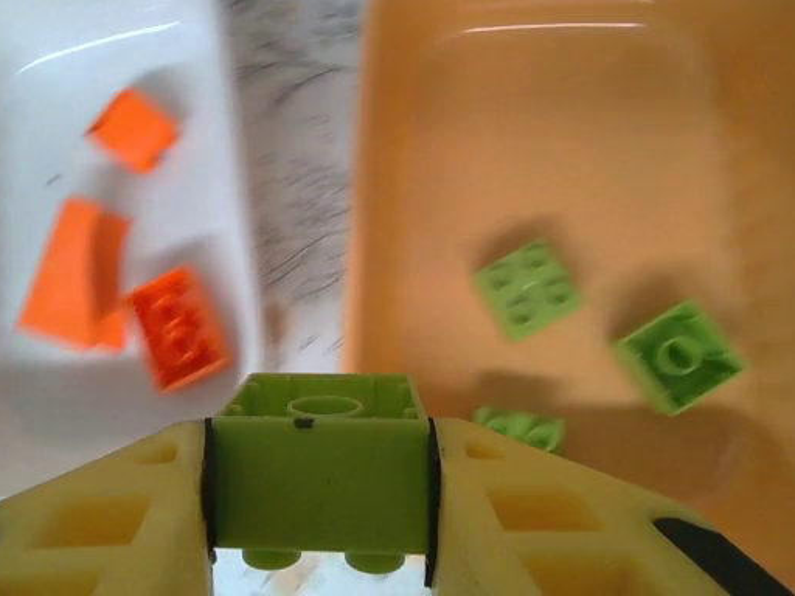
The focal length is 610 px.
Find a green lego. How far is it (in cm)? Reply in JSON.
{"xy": [677, 356], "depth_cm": 22.7}
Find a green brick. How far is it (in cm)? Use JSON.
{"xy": [541, 432], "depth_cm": 23.0}
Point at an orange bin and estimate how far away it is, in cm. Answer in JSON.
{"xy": [584, 75], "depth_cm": 28.1}
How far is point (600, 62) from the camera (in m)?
0.281
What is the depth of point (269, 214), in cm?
29.5
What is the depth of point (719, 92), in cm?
26.0
